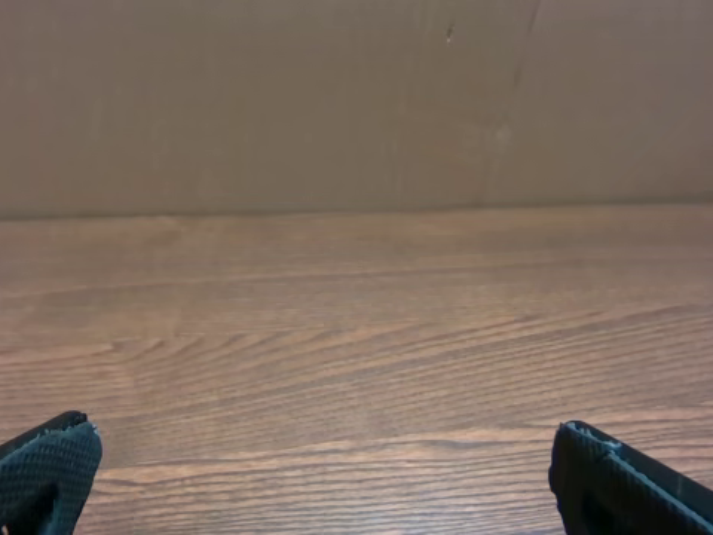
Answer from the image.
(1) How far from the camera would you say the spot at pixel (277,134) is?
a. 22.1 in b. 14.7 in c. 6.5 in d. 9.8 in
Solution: a. 22.1 in
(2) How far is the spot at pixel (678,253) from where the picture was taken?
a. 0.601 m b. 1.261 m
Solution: a. 0.601 m
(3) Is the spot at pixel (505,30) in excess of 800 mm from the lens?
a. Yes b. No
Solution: b. No
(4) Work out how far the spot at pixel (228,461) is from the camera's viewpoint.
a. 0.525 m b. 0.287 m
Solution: b. 0.287 m
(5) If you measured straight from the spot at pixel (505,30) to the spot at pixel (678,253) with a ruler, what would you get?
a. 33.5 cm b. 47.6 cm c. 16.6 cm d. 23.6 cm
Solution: a. 33.5 cm
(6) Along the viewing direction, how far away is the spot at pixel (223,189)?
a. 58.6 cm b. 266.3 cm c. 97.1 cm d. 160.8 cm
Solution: a. 58.6 cm
